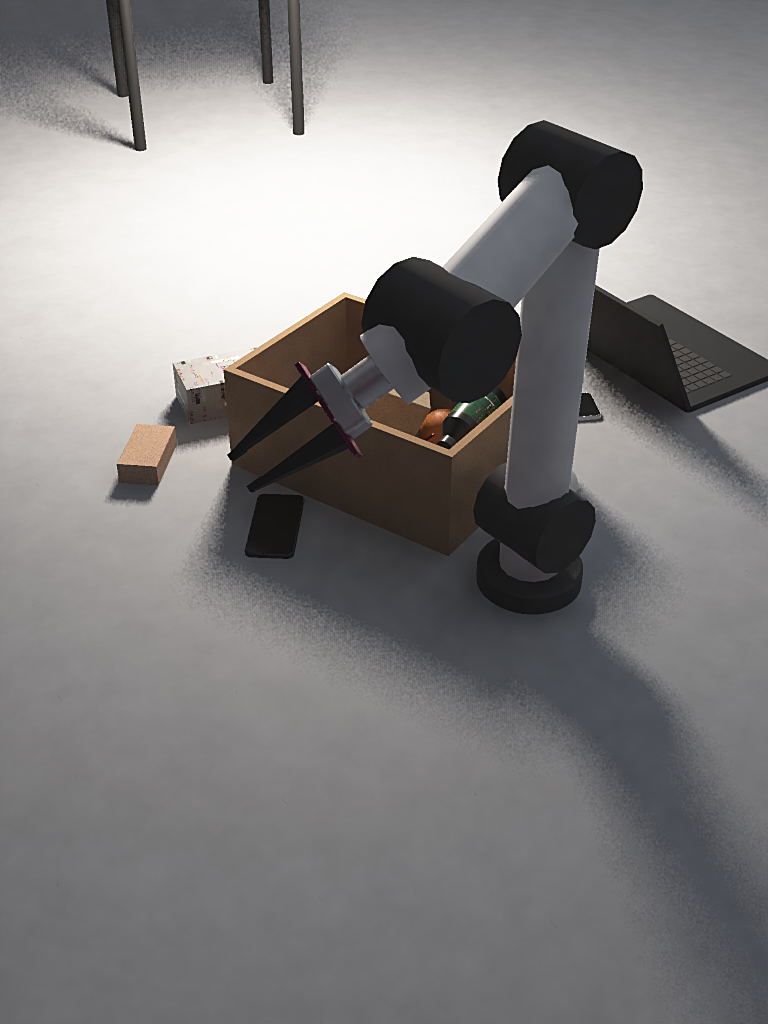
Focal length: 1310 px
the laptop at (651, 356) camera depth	2.10 m
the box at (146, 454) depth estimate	1.99 m
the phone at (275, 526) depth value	1.89 m
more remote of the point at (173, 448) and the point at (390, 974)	The point at (173, 448)
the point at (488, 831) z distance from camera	1.46 m
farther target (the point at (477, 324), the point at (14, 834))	The point at (14, 834)
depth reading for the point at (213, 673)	1.66 m
